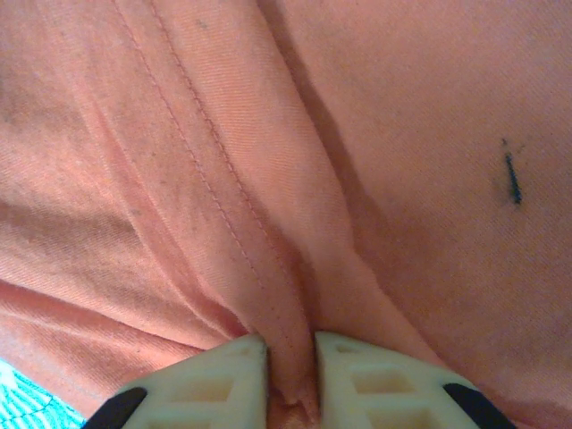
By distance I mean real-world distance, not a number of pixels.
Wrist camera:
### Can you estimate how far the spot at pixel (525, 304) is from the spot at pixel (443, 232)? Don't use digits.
Twenty-six millimetres

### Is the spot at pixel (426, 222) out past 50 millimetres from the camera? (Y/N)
Y

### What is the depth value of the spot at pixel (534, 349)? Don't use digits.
Eighty-two millimetres

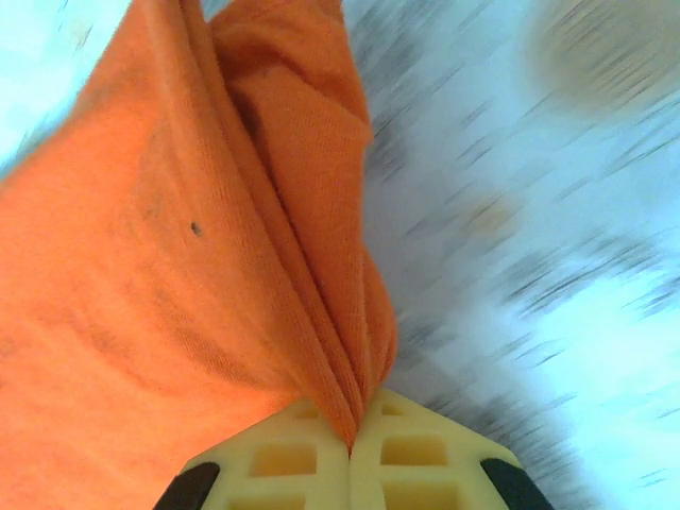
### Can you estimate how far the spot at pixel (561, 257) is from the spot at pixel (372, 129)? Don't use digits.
Sixty-one millimetres

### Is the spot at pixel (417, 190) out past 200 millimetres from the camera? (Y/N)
N

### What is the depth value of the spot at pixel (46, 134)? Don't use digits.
One hundred forty-one millimetres

